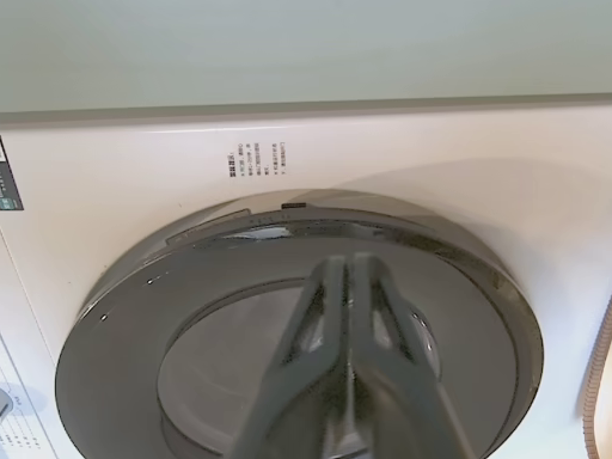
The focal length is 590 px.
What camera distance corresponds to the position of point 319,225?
454mm

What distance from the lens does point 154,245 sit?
497 mm

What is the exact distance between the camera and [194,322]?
54.9 centimetres

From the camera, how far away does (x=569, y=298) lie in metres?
0.573

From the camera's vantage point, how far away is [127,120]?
1.442 feet

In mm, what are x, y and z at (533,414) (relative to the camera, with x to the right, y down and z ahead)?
(270, 220, 681)

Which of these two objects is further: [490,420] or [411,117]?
[490,420]

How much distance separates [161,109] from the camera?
1.454 ft

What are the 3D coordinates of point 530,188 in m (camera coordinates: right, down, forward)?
(0.194, -0.035, 0.491)

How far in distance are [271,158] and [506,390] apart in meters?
0.348

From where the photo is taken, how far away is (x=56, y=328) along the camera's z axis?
557 mm

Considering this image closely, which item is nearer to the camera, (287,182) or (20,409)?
(287,182)

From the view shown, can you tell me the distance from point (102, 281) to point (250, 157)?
17.3cm

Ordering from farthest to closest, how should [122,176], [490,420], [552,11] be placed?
[490,420] > [122,176] > [552,11]

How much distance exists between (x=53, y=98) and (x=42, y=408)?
35.1 centimetres

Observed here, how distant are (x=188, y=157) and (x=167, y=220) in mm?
66

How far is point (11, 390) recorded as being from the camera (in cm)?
60.5

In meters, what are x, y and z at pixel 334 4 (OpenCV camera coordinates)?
(0.019, -0.155, 0.395)

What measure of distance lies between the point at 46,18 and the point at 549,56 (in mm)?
357

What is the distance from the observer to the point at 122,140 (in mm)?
446

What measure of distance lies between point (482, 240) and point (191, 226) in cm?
25.5

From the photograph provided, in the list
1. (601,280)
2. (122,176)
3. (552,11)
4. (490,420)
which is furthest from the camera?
(490,420)

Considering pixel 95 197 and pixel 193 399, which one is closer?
pixel 95 197
